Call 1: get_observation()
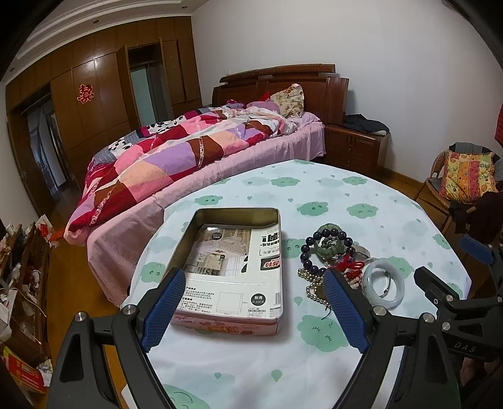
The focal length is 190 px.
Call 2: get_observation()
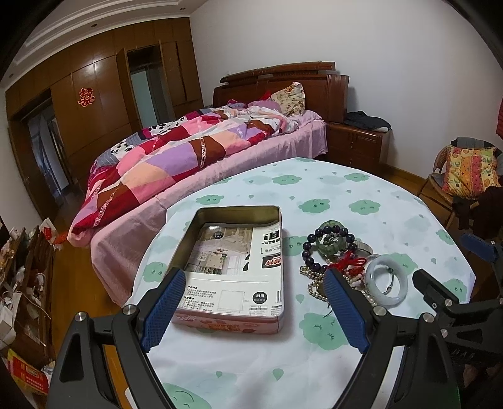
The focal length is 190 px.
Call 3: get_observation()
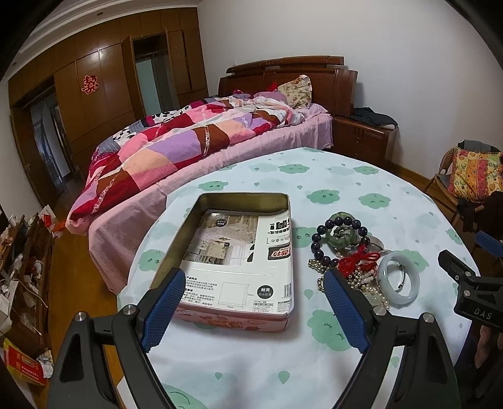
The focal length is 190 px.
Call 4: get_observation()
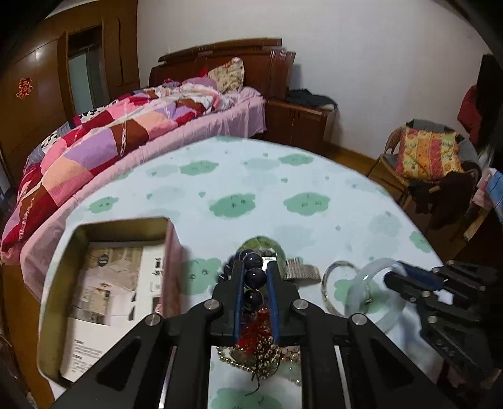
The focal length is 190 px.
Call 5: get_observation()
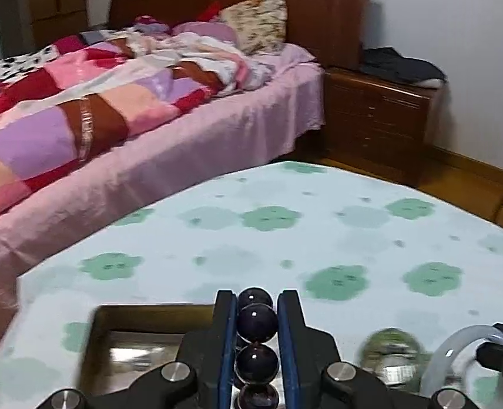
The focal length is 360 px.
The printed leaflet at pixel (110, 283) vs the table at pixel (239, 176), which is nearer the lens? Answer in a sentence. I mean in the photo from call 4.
Depth-wise, of the printed leaflet at pixel (110, 283) and the table at pixel (239, 176), the nearer is the printed leaflet.
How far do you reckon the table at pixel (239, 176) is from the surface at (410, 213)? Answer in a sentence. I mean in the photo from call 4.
The distance from the table at pixel (239, 176) to the surface at (410, 213) is 2.9ft.
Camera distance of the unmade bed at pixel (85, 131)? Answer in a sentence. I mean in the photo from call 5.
The distance between the lens and the unmade bed at pixel (85, 131) is 2.8ft.
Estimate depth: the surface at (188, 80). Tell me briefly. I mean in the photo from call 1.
The surface at (188, 80) sits 8.9ft from the camera.
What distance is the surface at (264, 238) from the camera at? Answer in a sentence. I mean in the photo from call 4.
The camera sees the surface at (264, 238) at a depth of 0.6ft.
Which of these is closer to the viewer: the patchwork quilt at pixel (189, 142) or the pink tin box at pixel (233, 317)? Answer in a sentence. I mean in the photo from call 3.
Of the patchwork quilt at pixel (189, 142) and the pink tin box at pixel (233, 317), nearest the camera position is the pink tin box.
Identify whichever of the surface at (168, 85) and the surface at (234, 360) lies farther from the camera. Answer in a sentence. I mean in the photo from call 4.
As for the surface at (168, 85) and the surface at (234, 360), the farther away is the surface at (168, 85).
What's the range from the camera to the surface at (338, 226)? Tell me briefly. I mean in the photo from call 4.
The surface at (338, 226) lies at roughly 0.8ft from the camera.
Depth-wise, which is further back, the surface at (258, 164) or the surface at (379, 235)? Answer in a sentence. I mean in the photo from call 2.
Seen from the camera, of the surface at (258, 164) and the surface at (379, 235) the further one is the surface at (258, 164).
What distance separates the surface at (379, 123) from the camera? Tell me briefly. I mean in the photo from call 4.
The surface at (379, 123) lies at roughly 4.3ft from the camera.
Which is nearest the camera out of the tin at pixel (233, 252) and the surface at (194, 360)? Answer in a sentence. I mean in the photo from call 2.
Depth-wise, of the tin at pixel (233, 252) and the surface at (194, 360), the nearer is the surface at (194, 360).
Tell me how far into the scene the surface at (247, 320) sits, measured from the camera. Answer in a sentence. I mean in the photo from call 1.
In camera coordinates, the surface at (247, 320) has a depth of 0.6ft.
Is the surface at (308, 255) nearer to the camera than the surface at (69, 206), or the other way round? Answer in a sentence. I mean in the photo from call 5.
Between the surface at (69, 206) and the surface at (308, 255), the one that comes first in depth is the surface at (308, 255).
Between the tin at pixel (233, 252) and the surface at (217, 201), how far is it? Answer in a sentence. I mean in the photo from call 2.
The distance of the surface at (217, 201) from the tin at pixel (233, 252) is about 0.5ft.
